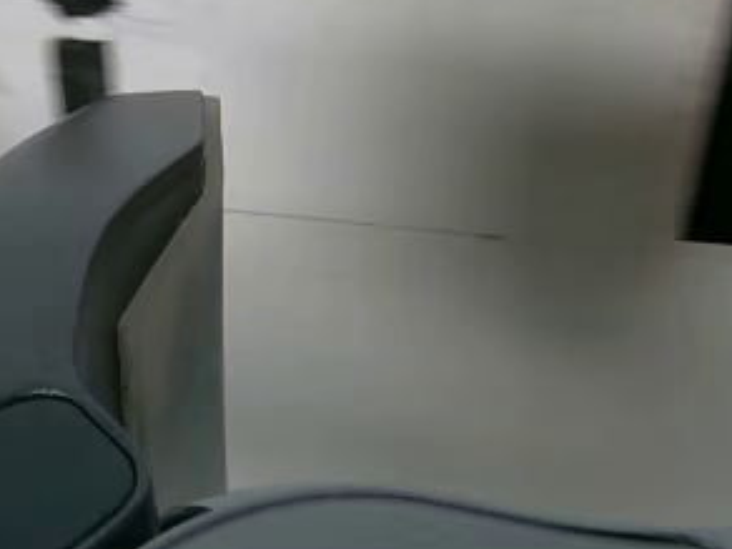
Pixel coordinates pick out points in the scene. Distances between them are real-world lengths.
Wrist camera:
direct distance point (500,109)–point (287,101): 61 mm
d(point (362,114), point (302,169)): 27 mm
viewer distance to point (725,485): 352 mm
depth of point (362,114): 290 mm
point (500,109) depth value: 285 mm
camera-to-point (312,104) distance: 289 mm
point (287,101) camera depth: 290 mm
